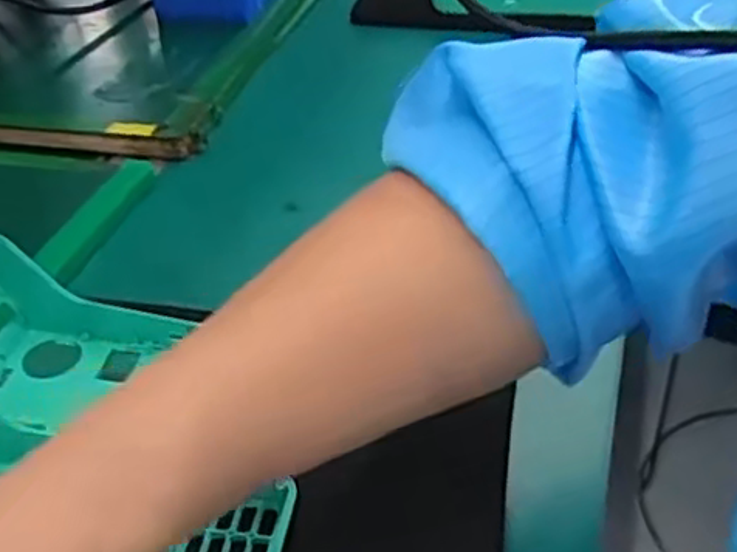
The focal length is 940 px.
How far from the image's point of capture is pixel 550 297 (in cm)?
27.8

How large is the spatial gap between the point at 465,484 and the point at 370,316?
111mm

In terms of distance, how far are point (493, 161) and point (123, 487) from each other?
140 millimetres

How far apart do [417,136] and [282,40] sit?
0.458 metres

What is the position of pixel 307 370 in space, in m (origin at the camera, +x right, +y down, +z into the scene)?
(-0.017, 0.027, 0.267)

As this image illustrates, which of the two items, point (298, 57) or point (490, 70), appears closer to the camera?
point (490, 70)

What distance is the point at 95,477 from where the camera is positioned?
24.9cm

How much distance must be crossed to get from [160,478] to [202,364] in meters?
0.034

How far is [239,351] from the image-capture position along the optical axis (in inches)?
10.54

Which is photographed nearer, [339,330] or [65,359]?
[339,330]

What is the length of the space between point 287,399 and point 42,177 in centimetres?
38.5

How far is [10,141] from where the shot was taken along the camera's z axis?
63.4 cm

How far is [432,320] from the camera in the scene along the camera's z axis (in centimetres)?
27.9

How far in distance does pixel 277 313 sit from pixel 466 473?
0.395 feet

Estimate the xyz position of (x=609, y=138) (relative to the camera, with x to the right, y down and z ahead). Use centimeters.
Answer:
(7.1, -4.1, 27.5)

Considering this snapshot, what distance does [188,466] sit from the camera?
0.835ft

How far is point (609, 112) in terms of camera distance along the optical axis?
0.277 meters

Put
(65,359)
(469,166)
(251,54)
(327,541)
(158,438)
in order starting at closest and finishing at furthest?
(158,438)
(469,166)
(327,541)
(65,359)
(251,54)

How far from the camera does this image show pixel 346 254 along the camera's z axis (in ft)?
0.921

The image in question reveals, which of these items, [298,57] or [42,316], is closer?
[42,316]

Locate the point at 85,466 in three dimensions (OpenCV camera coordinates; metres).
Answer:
(-0.075, 0.051, 0.251)

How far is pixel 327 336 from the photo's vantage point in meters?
0.269

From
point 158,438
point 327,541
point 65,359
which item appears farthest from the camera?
point 65,359
